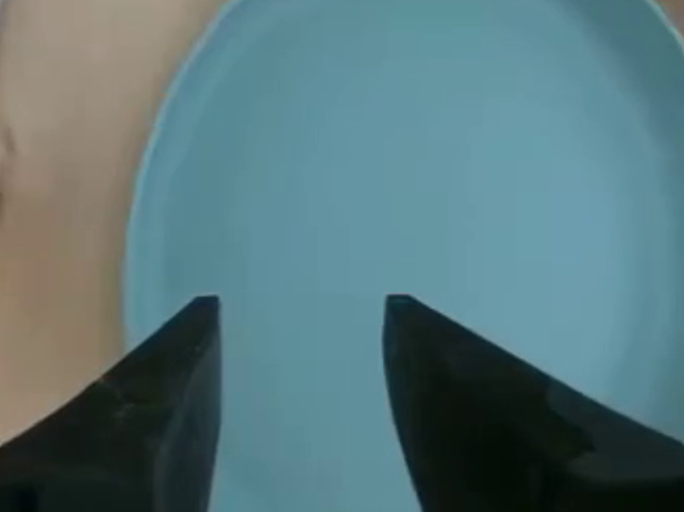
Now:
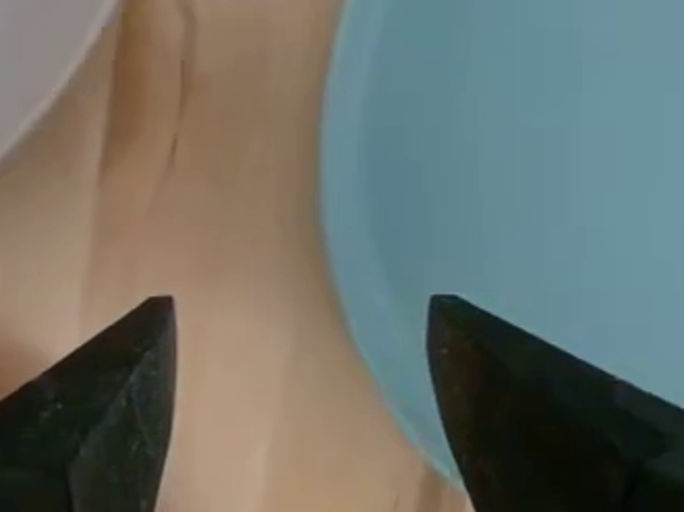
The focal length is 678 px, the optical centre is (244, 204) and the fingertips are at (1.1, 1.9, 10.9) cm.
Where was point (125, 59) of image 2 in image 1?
out of view
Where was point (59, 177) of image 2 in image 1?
out of view
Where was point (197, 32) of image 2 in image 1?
[16, 163]
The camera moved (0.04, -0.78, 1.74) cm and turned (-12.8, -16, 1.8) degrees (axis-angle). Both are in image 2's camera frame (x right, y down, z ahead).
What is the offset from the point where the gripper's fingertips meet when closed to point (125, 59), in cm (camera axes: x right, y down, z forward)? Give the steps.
Match in image 1: out of view, so can't triangulate
Depth by eye ≈ 12.9 cm
Right of the camera = (x − centre x) × depth / focal length = (125 − 244) × 12.9 / 678 = -2.3 cm
Down from the camera = (y − centre y) × depth / focal length = (59 − 204) × 12.9 / 678 = -2.8 cm
Offset = (right, down, depth) − fingertips = (-2.3, -2.8, 12.9) − (1.1, 1.9, 10.9) = (-3.4, -4.7, 2.0) cm
Between the fingers? no
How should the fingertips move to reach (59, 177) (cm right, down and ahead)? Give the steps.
Match in image 1: out of view, so can't triangulate
Depth by eye ≈ 13.2 cm
Right of the camera = (x − centre x) × depth / focal length = (59 − 244) × 13.2 / 678 = -3.6 cm
Down from the camera = (y − centre y) × depth / focal length = (177 − 204) × 13.2 / 678 = -0.5 cm
Offset = (right, down, depth) − fingertips = (-3.6, -0.5, 13.2) − (1.1, 1.9, 10.9) = (-4.7, -2.4, 2.3) cm
Between the fingers? no
